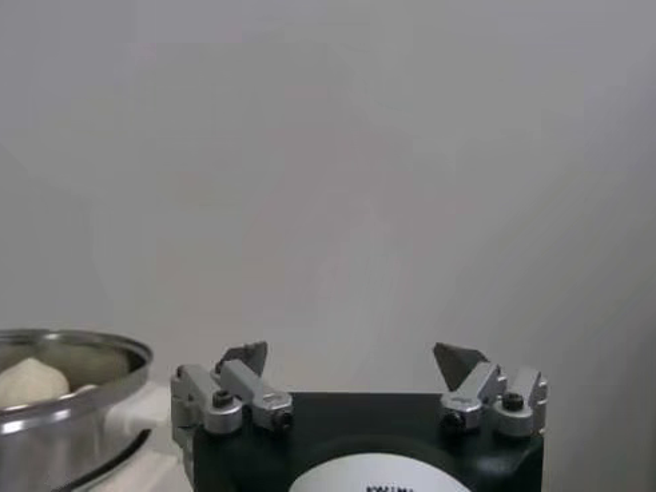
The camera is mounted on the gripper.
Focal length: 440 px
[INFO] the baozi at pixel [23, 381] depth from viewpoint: 42 cm
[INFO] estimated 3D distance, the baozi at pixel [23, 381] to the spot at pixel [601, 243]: 65 cm
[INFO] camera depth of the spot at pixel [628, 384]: 54 cm
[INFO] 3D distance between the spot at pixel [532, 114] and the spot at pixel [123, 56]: 53 cm
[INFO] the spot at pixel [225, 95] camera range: 57 cm
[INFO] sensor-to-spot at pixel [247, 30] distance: 57 cm
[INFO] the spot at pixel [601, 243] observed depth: 53 cm
